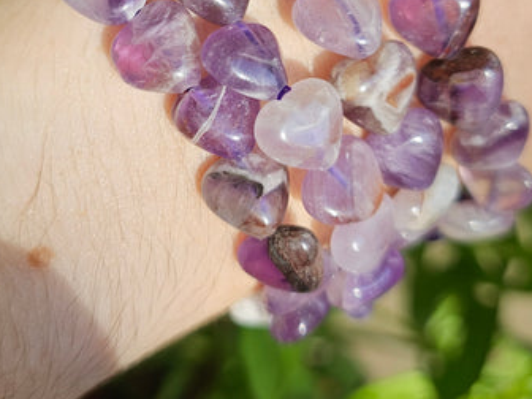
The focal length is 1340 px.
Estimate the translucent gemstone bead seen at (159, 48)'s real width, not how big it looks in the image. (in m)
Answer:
0.010
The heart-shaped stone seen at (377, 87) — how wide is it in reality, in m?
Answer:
0.010
